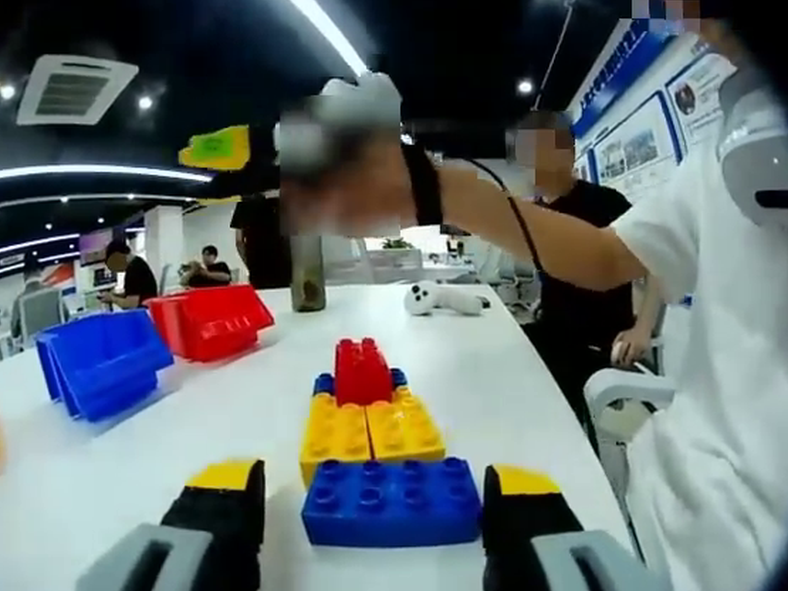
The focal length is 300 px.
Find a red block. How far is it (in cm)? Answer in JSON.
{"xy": [362, 371], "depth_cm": 16.6}
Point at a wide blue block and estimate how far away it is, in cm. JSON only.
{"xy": [391, 502], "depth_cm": 9.6}
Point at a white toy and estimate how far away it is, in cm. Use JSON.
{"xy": [443, 300], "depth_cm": 48.9}
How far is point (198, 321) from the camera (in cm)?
29.7
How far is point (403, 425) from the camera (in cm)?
14.4
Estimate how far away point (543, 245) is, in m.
0.252
